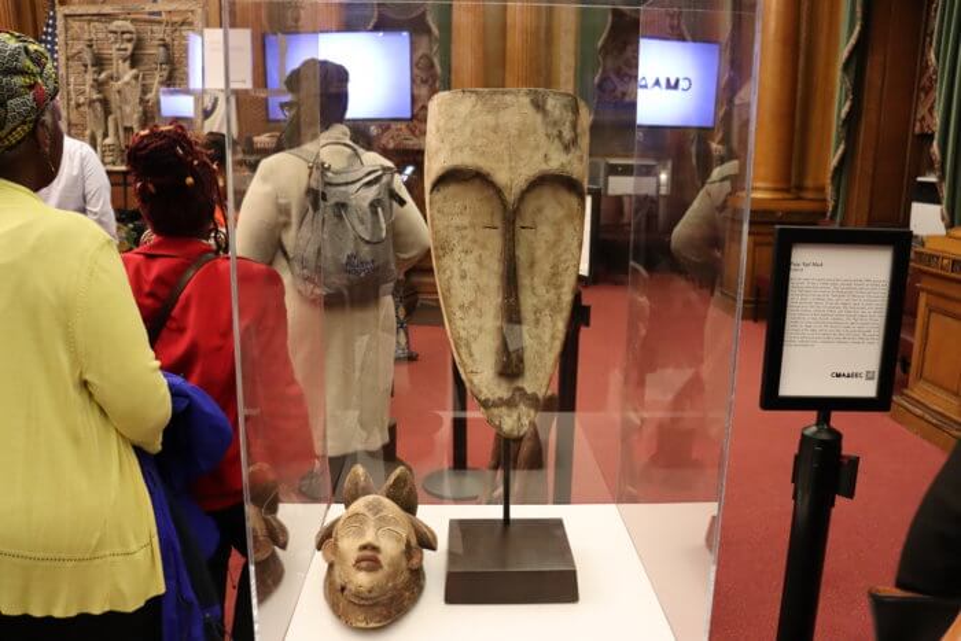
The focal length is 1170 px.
Prompt: How far away from the viewer does the gray backpack at (345, 231) sit in m? Format: JSON
Response: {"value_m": 2.75}

Prompt: wondering how long the gray backpack at (345, 231) is
Report lengths in m. Format: JSON
Response: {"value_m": 0.37}

